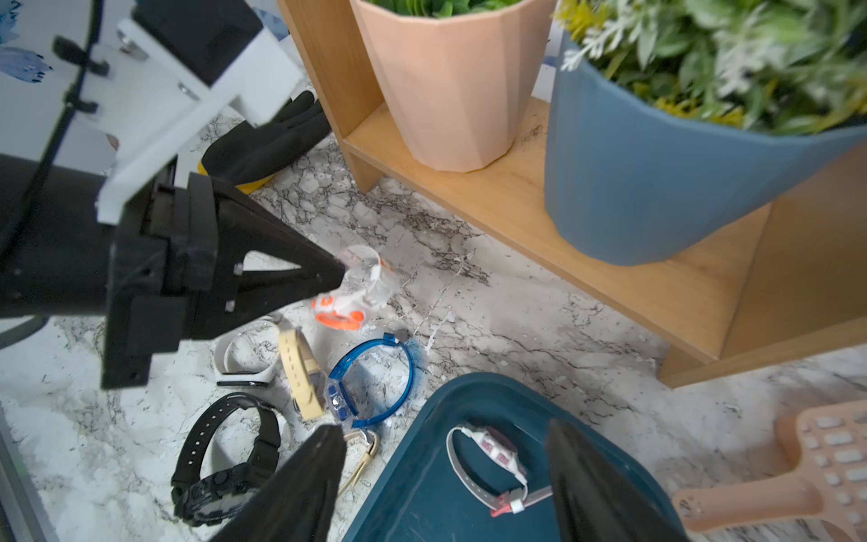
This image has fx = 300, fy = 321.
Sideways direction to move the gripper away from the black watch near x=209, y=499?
right
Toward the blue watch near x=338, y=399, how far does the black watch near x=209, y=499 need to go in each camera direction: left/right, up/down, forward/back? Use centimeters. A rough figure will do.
8 cm to the right / 5 cm up / 3 cm forward
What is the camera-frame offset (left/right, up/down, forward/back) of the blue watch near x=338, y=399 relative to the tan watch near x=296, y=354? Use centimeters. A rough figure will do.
3 cm to the right / 4 cm down / 2 cm forward
